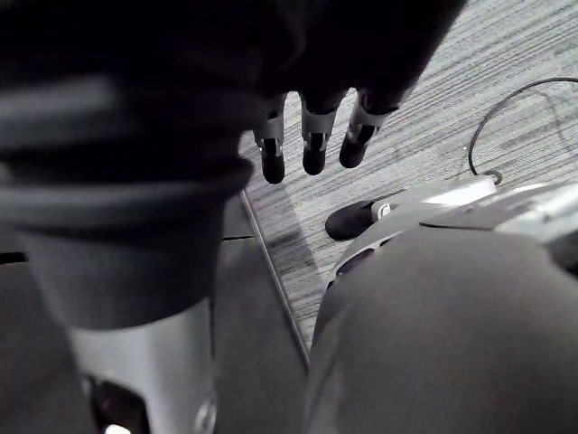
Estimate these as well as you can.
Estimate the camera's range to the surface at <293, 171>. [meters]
0.627 m, roughly.

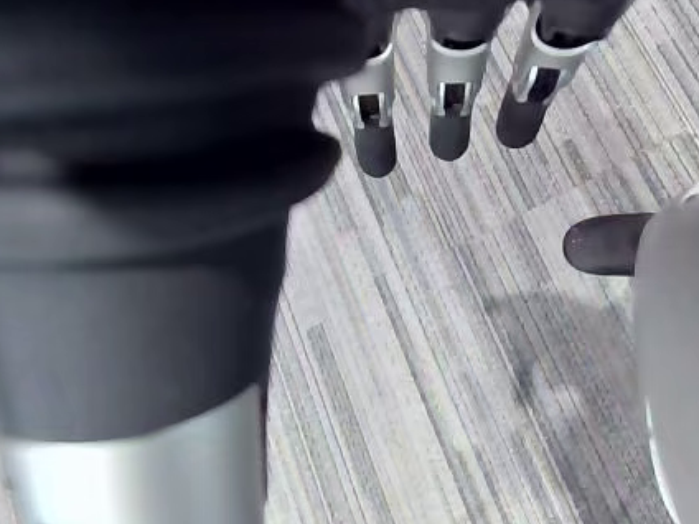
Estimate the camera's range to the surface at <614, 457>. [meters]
0.526 m, roughly.

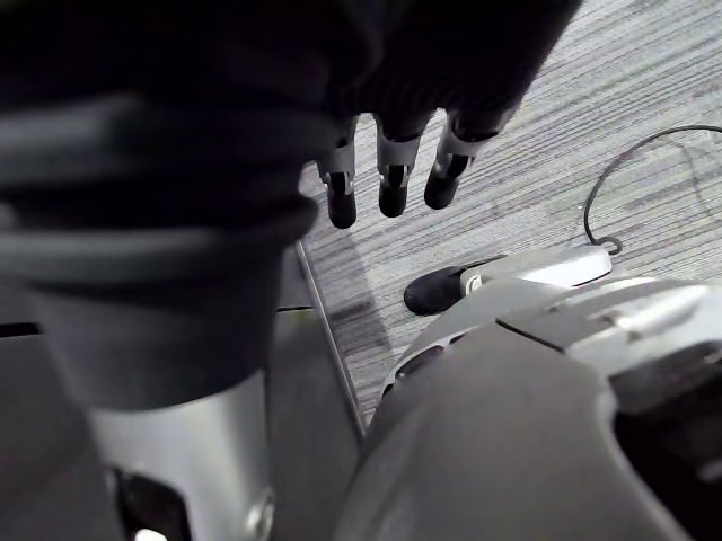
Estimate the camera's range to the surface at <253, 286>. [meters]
0.087 m, roughly.

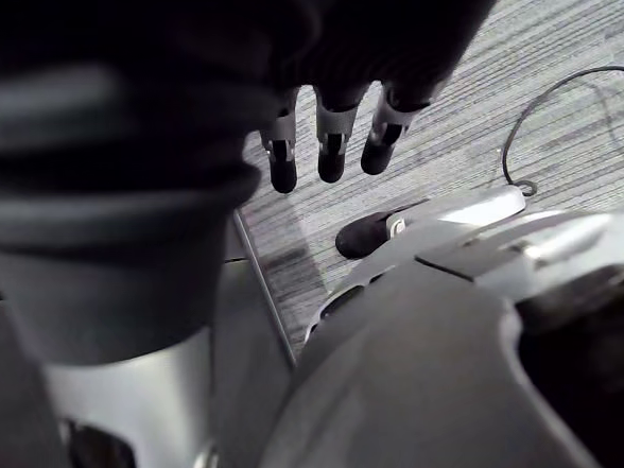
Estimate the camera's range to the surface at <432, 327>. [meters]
0.101 m, roughly.

